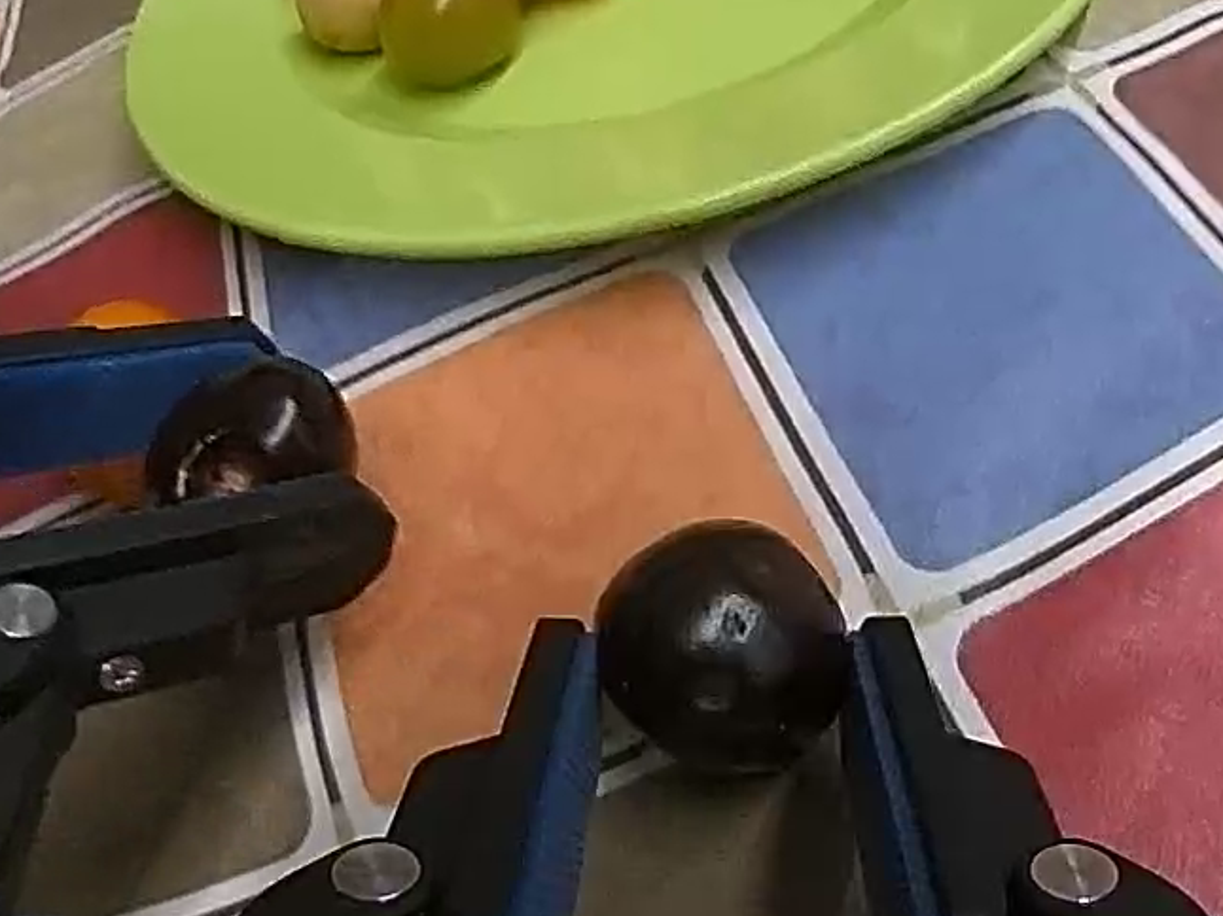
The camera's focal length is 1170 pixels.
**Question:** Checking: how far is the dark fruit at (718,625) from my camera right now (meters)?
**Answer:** Approximately 0.114m.

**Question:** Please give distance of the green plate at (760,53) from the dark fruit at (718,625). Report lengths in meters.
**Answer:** Approximately 0.127m.

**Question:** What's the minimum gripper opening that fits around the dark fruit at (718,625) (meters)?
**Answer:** Approximately 0.027m.

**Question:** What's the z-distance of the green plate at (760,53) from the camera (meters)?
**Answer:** Approximately 0.212m.

